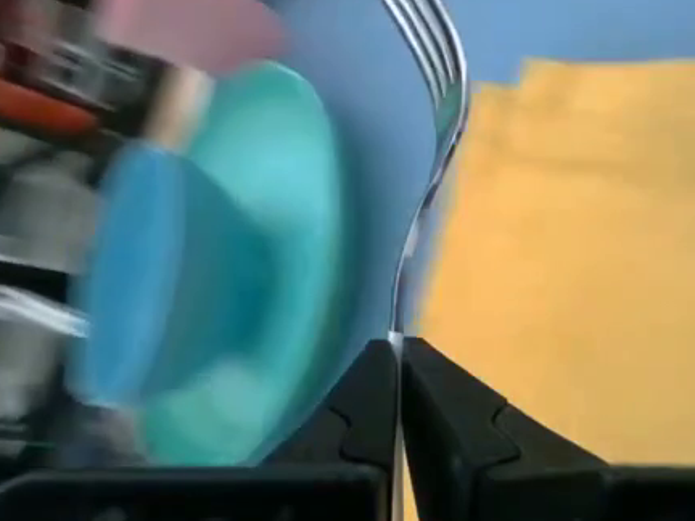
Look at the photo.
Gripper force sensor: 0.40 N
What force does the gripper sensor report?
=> The gripper sensor reports 0.40 N.
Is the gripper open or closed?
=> The gripper is closed, with its jaws pinching a handle.
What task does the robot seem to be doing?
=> It seems to be moving a fork as part of setting a table.
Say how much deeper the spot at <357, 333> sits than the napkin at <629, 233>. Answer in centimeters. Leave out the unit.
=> 9.2
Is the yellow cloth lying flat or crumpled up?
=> Lying flat
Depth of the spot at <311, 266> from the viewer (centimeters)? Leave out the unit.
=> 28.2
